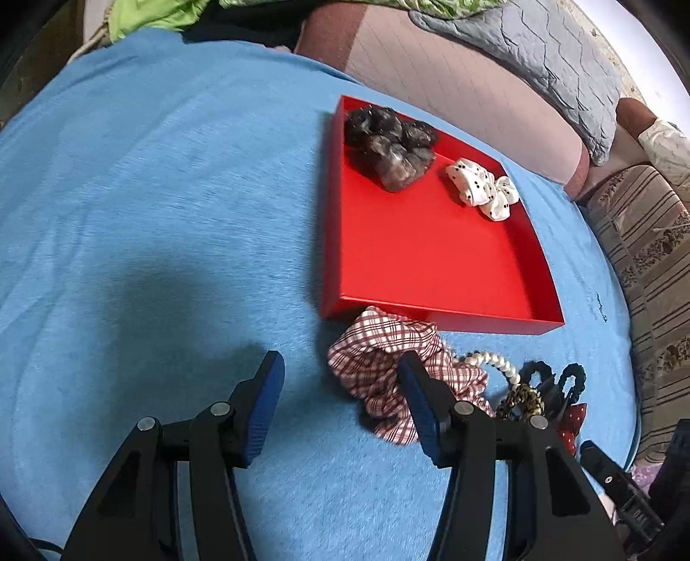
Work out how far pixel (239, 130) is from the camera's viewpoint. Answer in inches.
Its depth is about 8 in.

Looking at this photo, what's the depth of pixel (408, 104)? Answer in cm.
About 39 cm from the camera.

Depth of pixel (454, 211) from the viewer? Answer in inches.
The camera is 10 in from pixel (454, 211).

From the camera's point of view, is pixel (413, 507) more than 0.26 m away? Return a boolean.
False

